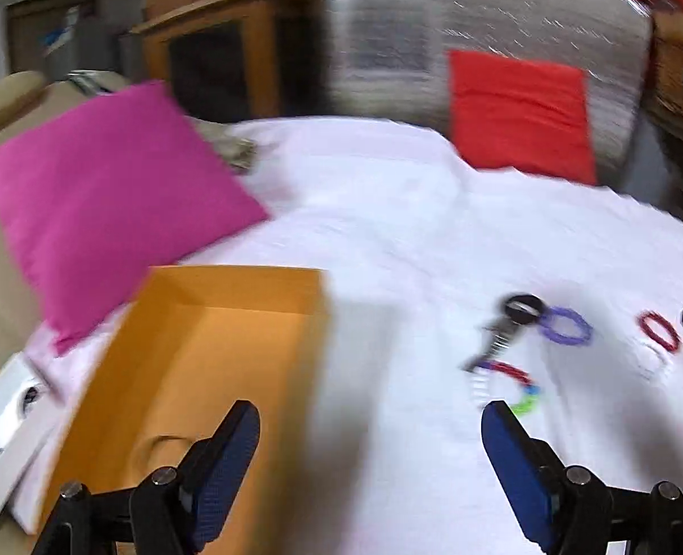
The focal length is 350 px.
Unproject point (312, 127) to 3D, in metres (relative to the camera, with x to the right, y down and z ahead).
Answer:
(-0.065, -0.317, 0.687)

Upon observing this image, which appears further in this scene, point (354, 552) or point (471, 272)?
point (471, 272)

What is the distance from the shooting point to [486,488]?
0.205 m

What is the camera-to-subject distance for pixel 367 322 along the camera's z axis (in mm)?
342

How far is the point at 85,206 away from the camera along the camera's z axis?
35.4cm

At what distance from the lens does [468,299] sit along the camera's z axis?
14.16 inches

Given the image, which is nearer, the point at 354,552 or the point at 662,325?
the point at 354,552

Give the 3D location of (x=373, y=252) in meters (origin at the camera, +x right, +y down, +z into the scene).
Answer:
(0.040, -0.032, 0.432)

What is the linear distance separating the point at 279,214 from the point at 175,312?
0.270m

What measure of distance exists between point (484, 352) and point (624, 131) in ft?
3.386

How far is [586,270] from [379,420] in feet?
1.127

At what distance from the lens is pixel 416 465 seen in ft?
0.740

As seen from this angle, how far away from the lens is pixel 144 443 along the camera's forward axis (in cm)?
25.2

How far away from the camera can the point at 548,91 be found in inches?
28.32

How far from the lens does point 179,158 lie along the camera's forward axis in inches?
18.28

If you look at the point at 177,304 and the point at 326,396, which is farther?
the point at 177,304

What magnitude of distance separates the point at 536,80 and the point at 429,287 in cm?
78.5
